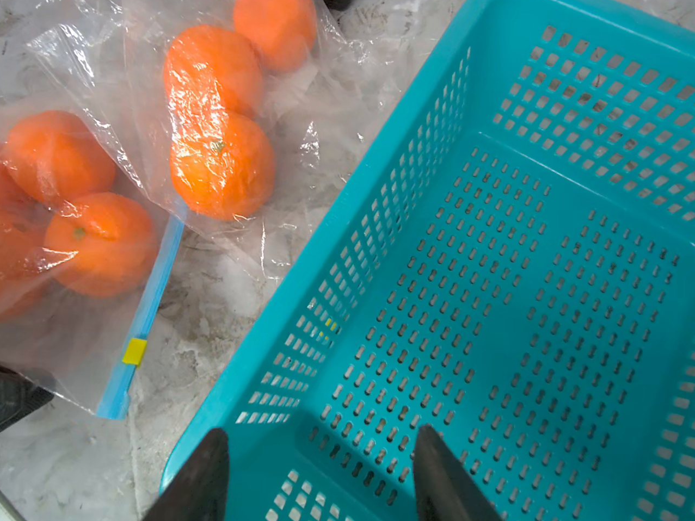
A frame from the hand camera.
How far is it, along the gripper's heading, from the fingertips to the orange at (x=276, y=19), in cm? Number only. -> 26.5
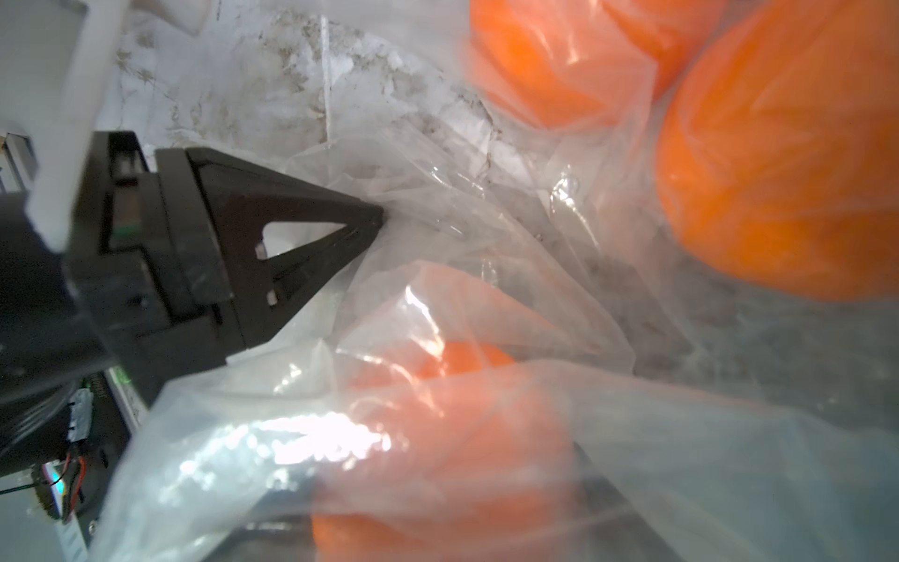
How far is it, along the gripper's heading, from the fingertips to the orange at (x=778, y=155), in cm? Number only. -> 0.6
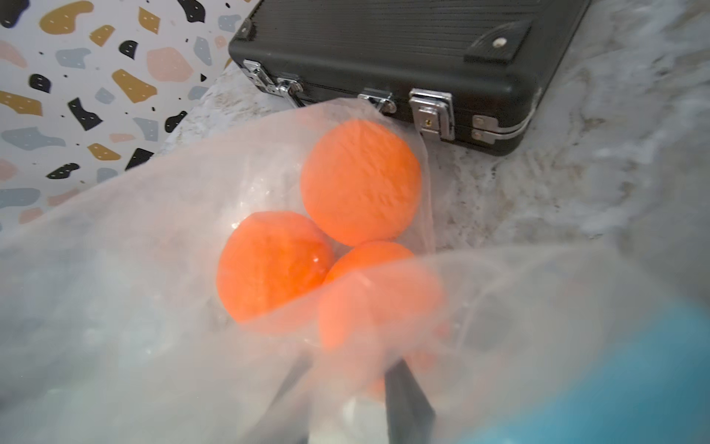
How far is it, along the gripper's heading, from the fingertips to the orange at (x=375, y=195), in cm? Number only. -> 7.6
